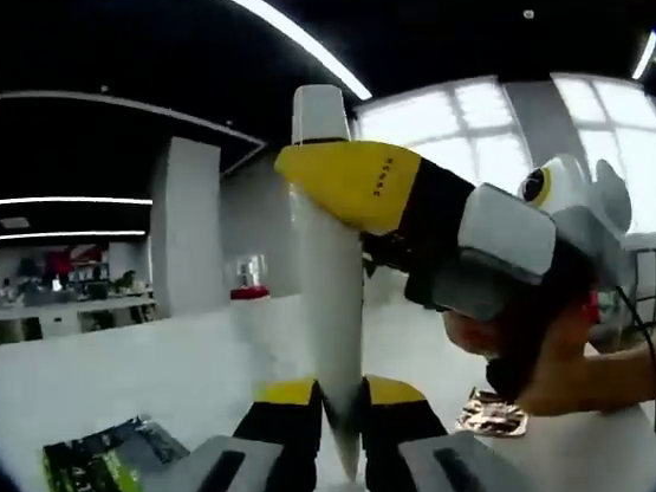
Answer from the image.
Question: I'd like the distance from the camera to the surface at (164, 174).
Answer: 2341 millimetres

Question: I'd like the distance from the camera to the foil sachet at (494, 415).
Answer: 143 millimetres

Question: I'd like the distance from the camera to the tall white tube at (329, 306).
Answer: 84 millimetres

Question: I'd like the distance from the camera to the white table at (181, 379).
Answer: 286 millimetres

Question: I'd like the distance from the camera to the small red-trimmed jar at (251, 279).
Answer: 284 millimetres

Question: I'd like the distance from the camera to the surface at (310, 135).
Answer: 89 millimetres

